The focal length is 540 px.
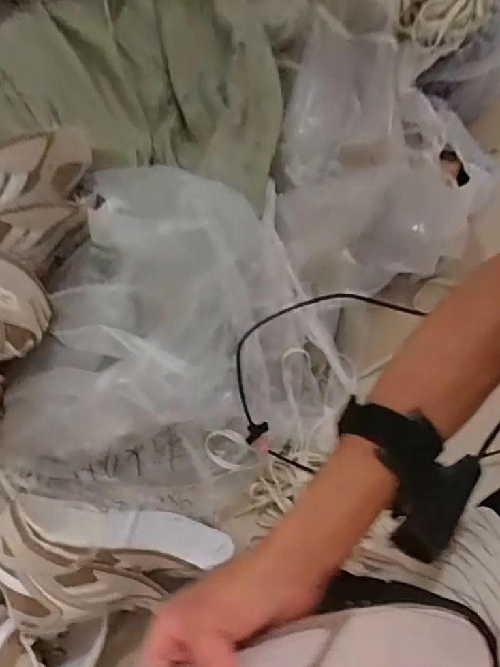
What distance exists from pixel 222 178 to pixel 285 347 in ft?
0.683

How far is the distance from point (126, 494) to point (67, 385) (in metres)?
0.160

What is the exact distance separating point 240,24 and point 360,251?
1.080ft

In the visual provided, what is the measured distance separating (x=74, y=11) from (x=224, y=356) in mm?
490

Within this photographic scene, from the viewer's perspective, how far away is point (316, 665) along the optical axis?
0.769 feet

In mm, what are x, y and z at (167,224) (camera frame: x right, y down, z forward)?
(-90, -94, 676)

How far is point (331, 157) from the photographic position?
0.787 m

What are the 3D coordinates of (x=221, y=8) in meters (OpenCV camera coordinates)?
(-0.033, -0.358, 0.862)

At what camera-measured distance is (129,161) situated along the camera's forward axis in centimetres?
80.9

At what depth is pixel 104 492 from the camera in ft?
2.272

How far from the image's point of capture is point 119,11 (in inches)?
35.09

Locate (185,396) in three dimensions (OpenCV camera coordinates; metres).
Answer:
(-0.080, 0.093, 0.686)

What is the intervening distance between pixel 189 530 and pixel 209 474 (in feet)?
0.256

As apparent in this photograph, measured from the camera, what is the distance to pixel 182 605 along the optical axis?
259mm

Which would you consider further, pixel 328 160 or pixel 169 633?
pixel 328 160

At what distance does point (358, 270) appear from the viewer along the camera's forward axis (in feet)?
2.439

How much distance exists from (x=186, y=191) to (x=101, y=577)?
436mm

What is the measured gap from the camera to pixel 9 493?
25.69 inches

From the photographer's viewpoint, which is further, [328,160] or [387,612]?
[328,160]

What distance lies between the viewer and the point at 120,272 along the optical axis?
27.66 inches
